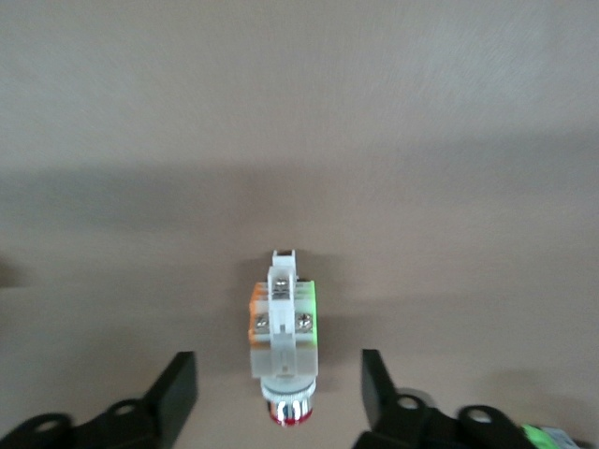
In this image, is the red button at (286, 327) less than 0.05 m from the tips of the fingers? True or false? True
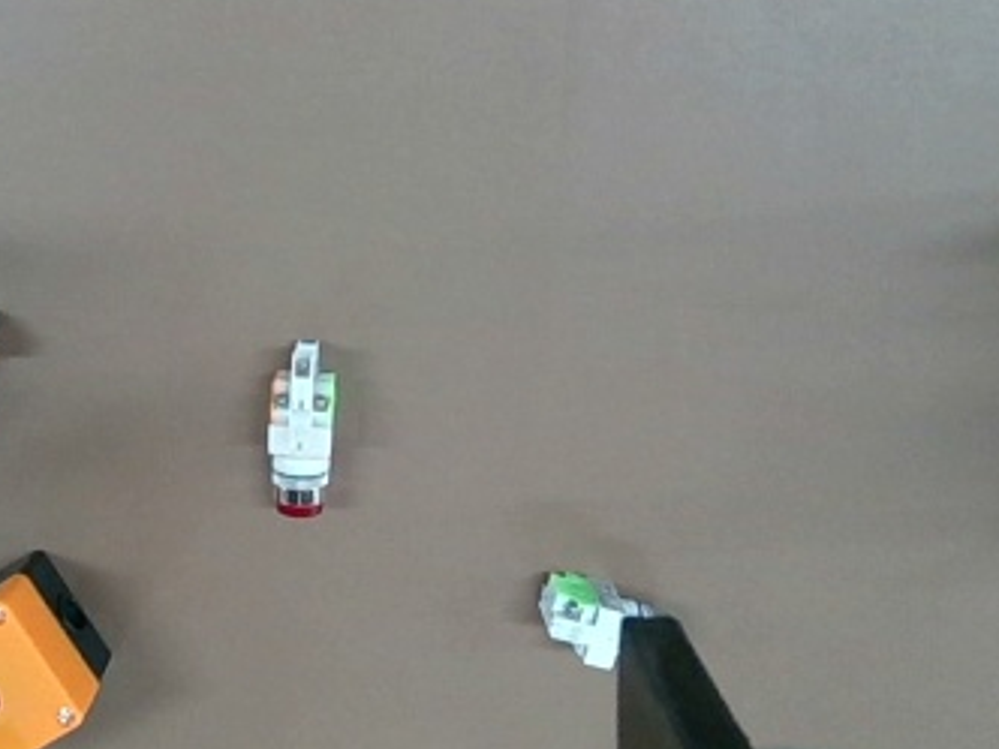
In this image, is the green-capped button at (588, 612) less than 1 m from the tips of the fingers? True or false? True
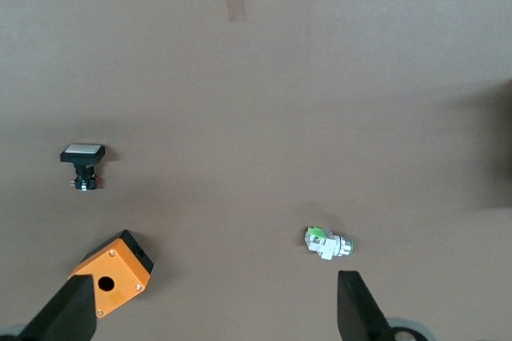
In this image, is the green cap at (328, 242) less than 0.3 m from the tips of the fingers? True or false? False
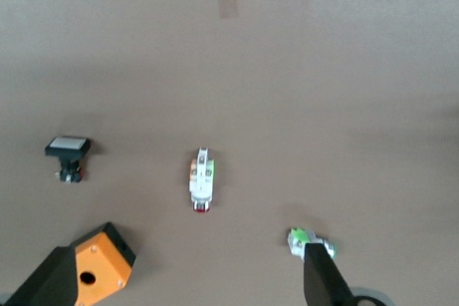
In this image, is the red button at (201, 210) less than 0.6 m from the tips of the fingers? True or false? True
